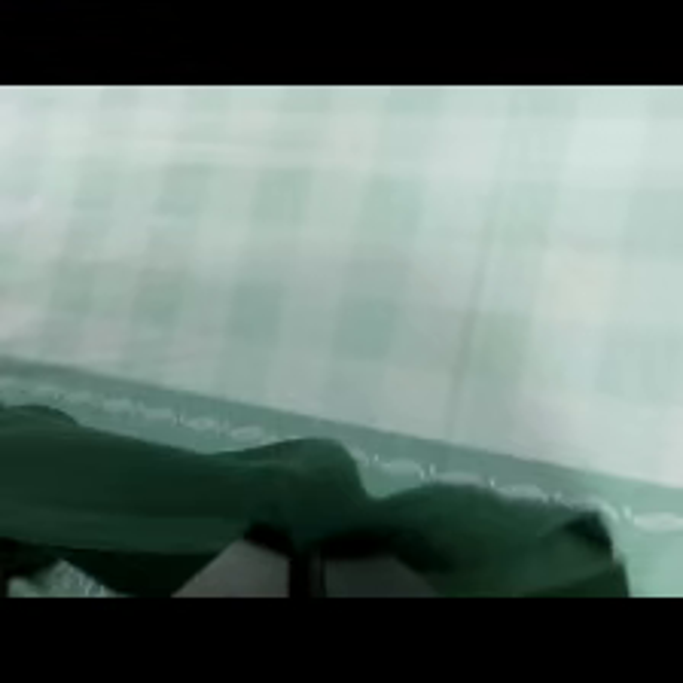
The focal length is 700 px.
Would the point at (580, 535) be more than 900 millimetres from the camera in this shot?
No.
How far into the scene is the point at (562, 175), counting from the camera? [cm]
About 41.8 centimetres.
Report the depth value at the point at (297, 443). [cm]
About 45.1 centimetres.
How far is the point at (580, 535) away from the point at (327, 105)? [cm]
About 32.3 centimetres.
